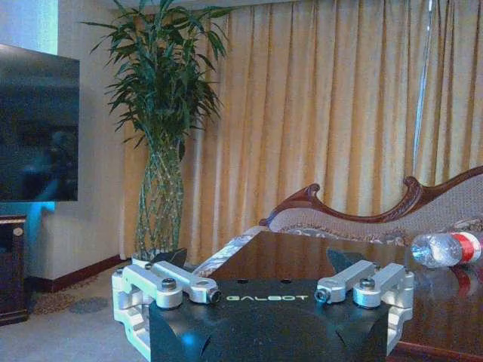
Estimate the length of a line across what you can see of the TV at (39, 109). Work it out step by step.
Physical size ≈ 92.3 cm
Edge pixels: (39, 53), (39, 200)
Size in the image = 200 - 53 = 147 px
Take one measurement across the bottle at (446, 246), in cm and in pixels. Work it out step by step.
Physical size ≈ 6.5 cm
Edge pixels: (445, 232), (449, 267)
Size in the image = √((449 - 445)² + (267 - 232)²) = 35 px
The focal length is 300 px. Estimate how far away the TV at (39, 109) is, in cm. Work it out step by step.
Depth = focal length × physical size / size in the image = 300 × 92.3 / 147 = 188.4 cm
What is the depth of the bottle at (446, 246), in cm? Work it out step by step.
Depth = focal length × physical size / size in the image = 300 × 6.5 / 35 = 55.7 cm
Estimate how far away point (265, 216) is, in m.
2.513
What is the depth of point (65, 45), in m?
2.152
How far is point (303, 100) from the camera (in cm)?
241.1
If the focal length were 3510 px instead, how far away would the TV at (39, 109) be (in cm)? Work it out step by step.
Depth = focal length × physical size / size in the image = 3510 × 92.3 / 147 = 2203.9 cm
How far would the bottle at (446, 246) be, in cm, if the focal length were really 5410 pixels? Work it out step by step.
Depth = focal length × physical size / size in the image = 5410 × 6.5 / 35 = 1004.7 cm
